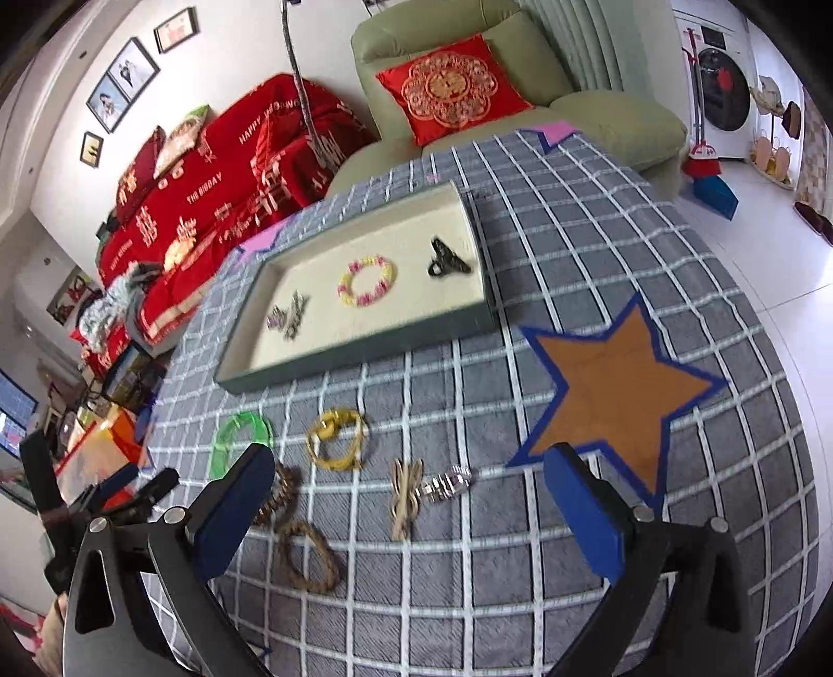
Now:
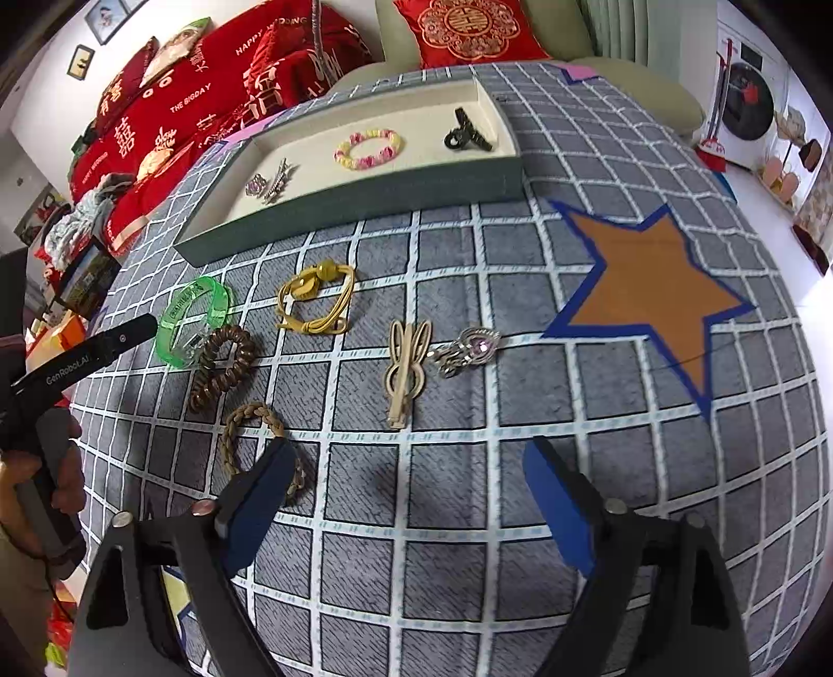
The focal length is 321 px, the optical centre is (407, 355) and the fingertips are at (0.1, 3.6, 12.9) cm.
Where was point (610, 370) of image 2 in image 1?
[562, 488]
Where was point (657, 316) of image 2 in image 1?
[613, 429]
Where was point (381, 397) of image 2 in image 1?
[388, 519]
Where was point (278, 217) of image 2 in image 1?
[297, 366]
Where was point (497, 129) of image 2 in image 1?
[472, 250]
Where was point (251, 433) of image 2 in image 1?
[298, 542]
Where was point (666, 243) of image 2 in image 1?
[632, 345]
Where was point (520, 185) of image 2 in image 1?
[494, 316]
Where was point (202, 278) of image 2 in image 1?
[243, 410]
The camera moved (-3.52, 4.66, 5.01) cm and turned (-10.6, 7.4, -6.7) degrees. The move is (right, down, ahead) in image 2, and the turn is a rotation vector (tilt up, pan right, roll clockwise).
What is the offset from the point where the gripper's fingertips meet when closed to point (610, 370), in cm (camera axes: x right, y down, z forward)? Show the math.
In image 1: (562, 488)
Lens distortion: large, but it mostly cancels out here
Corrected for the turn = (562, 488) rotated by (10.6, -7.4, 6.7) degrees = (495, 431)
Parallax in x = 495 − 610 = -115 px
Pixels from centre = 495 − 407 = 88 px
Depth = (focal length × move right − pixels from centre × move ahead) / parallax = (321 × (-3.52) − 88 × 5.01) / (-115) = (-1129.92 − 440.88) / (-115) = -1570.8 / (-115) = 13.7 cm
Right of the camera ≈ 10.1 cm
Down from the camera ≈ 0.7 cm
Offset = (right, down, depth) − fingertips = (10.1, 0.7, 13.7) − (0.1, 3.6, 12.9) = (10.0, -2.9, 0.8) cm
Would closing now pinch that exact spot? no
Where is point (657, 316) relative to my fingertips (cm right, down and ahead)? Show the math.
In image 1: (613, 429)
Lens distortion: too large to triangulate
Estimated depth ≈ 13.1 cm
Right of the camera ≈ 13.2 cm
Down from the camera ≈ -2.1 cm
Offset = (right, down, depth) − fingertips = (13.2, -2.1, 13.1) − (0.1, 3.6, 12.9) = (13.1, -5.7, 0.2) cm
Would closing now pinch that exact spot? no
